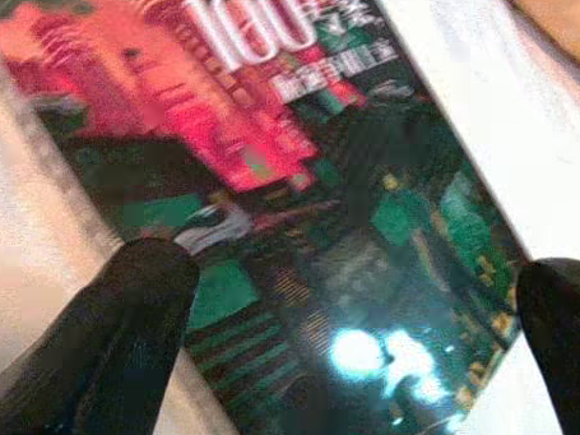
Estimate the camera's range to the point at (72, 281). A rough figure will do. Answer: about 5 inches
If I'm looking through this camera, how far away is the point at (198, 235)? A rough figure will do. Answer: about 5 inches
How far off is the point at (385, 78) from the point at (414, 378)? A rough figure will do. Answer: about 5 inches
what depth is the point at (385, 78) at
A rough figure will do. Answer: about 8 inches
